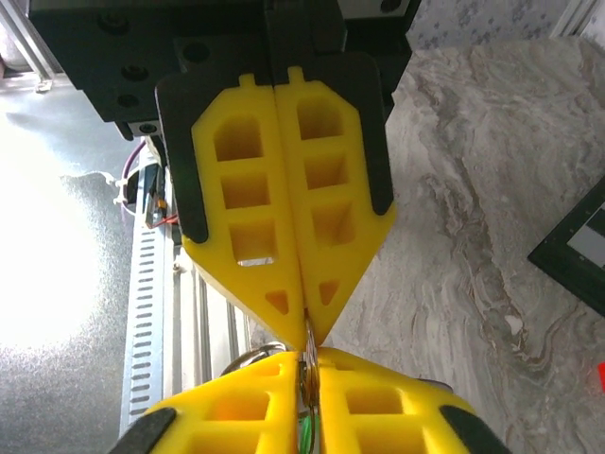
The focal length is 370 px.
Checking: how far is the spot at (321, 236) from my camera right now? Give it in cm.
9.3 cm

How far are the spot at (281, 45) and the spot at (88, 107) from each other? Give it in cm.
62.9 cm

Give the depth of the spot at (250, 390) relative to the camera. Give it in cm.
7.2 cm

Looking at this photo, what's the depth of the spot at (142, 82)? Give it in cm.
10.3 cm

Do you think the spot at (281, 45) or the spot at (120, 249) is closer to the camera?
The spot at (281, 45)

